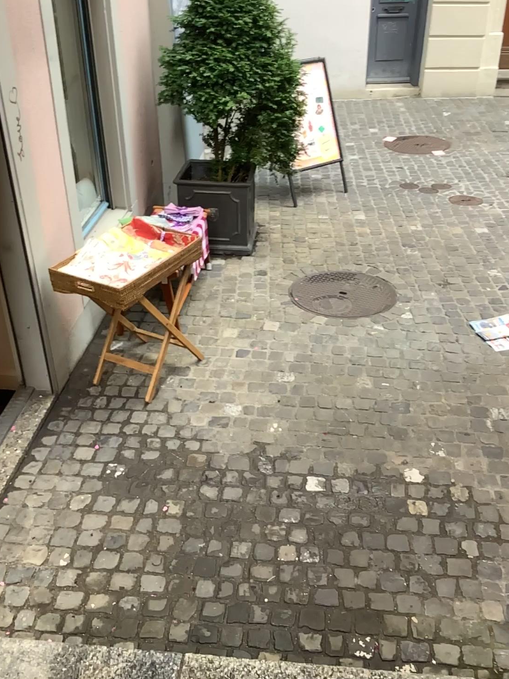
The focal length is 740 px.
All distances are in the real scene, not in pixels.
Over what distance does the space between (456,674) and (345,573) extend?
59cm

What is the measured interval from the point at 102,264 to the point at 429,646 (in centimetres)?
231

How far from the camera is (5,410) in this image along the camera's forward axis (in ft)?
12.5

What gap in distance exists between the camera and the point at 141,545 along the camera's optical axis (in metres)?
3.10

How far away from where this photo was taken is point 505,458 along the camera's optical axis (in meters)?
3.51

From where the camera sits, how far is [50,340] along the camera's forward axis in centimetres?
382

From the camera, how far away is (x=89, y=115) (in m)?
4.81

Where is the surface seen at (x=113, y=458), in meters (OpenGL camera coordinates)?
(-0.67, -0.57, -3.54)

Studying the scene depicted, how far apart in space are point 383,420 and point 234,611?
1358mm

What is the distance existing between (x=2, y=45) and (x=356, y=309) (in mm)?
2563

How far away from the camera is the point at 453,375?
4095 mm

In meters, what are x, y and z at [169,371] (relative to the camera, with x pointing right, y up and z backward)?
(-0.48, -0.18, -4.16)

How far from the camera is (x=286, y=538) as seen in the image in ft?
10.2

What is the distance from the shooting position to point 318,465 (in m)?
3.49

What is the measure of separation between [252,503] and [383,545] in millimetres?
603

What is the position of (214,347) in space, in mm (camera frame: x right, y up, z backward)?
(-238, -48, -4373)

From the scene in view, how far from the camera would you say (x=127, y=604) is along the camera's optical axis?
2.84 meters

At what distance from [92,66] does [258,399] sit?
2.39m
